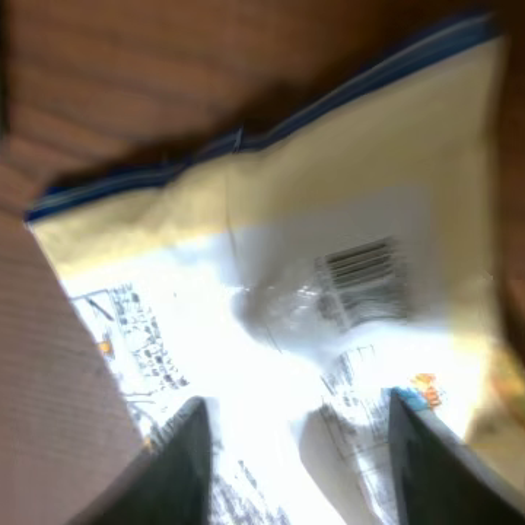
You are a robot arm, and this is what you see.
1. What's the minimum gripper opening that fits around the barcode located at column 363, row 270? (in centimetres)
2.1 centimetres
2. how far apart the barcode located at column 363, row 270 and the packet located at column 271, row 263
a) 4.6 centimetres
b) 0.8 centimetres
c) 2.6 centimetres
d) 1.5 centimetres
c
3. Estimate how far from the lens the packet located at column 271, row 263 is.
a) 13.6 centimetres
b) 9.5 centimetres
a
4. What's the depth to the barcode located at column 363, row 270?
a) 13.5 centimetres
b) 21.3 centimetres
a
